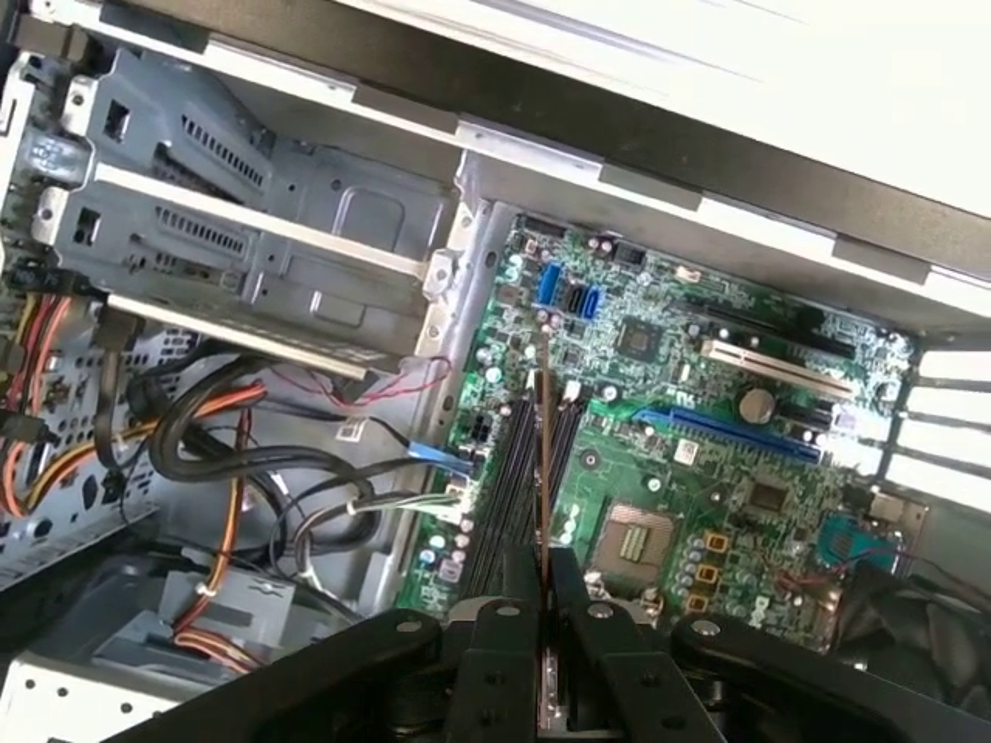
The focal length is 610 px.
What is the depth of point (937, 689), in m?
0.24
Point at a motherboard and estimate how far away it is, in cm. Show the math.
Pixel: (723, 406)
Opposite edges: (456, 406), (891, 525)
Apparent size = √((891 - 456)² + (525 - 406)²) = 451 px
True size ≈ 24.7 cm
Depth = focal length × true size / apparent size = 610 × 24.7 / 451 = 33.4 cm
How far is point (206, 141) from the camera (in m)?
0.25
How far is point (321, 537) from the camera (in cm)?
35.2
